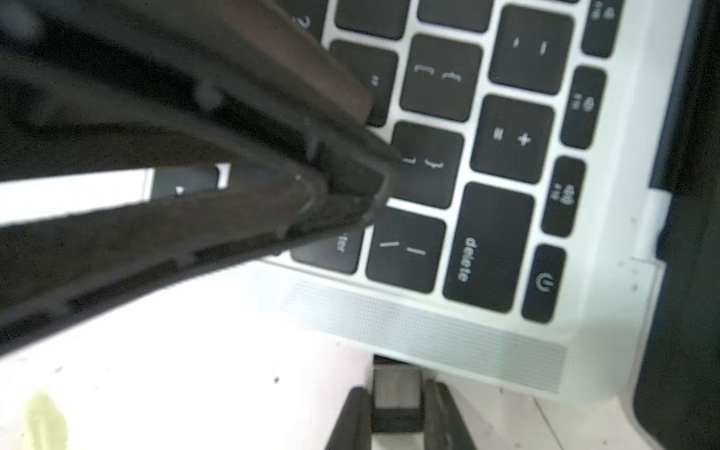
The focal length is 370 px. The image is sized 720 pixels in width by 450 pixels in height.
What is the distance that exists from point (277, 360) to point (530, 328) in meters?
0.065

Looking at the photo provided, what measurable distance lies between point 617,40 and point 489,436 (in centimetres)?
9.4

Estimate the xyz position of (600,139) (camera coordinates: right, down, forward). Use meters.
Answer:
(0.054, -0.018, 0.077)

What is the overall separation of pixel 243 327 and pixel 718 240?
11.2cm

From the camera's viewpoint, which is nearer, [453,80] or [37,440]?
[453,80]

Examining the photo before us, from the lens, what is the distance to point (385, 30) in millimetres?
82

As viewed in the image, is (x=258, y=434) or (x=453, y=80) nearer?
(x=453, y=80)

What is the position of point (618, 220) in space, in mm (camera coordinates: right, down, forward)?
(58, -1, 78)

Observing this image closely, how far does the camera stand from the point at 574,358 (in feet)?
0.274

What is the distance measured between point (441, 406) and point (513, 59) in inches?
2.91

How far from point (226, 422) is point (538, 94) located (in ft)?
0.366

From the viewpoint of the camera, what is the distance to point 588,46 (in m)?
0.074

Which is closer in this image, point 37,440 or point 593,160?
point 593,160

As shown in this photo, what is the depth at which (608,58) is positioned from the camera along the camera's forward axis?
0.074m

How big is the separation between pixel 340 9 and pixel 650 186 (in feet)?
0.258

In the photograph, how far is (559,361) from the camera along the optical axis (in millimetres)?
84

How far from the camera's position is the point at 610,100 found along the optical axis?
7.5 centimetres

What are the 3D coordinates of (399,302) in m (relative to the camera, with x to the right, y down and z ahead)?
(0.010, 0.017, 0.090)

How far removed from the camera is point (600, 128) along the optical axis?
0.076 metres

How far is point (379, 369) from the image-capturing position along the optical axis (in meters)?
0.097

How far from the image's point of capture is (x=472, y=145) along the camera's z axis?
0.270ft
